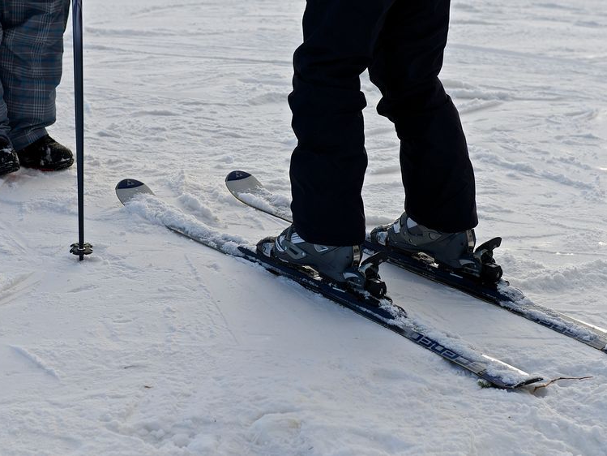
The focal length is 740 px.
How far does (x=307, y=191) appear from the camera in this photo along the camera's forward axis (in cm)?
195

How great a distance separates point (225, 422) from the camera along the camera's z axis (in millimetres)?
1517

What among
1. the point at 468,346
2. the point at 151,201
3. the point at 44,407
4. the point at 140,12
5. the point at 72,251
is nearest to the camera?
the point at 44,407

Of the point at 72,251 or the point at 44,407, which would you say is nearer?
the point at 44,407

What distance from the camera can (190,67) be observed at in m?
4.96

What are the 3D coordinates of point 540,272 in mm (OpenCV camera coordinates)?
(735, 137, 2332)

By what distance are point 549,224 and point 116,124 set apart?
6.99 ft

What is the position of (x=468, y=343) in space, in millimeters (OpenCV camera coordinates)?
(418, 293, 1904)

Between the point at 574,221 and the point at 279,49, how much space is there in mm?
3352

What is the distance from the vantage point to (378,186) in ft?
10.3

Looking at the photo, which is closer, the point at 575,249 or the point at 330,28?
the point at 330,28

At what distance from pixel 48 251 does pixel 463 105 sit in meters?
2.83

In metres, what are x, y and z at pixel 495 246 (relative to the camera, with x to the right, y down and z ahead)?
(0.55, 0.05, 2.16)

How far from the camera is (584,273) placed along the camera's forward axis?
2.34m

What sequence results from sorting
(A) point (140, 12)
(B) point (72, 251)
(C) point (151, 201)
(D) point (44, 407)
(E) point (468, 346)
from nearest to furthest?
(D) point (44, 407) < (E) point (468, 346) < (B) point (72, 251) < (C) point (151, 201) < (A) point (140, 12)

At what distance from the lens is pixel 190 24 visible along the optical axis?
21.0ft

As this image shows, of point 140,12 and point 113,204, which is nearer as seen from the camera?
point 113,204

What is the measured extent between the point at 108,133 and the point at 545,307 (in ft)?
7.57

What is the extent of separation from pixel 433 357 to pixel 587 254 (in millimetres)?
967

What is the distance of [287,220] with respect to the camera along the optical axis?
2648 millimetres

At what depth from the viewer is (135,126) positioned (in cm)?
369

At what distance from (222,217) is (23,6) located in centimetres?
120

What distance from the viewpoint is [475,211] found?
7.09 ft
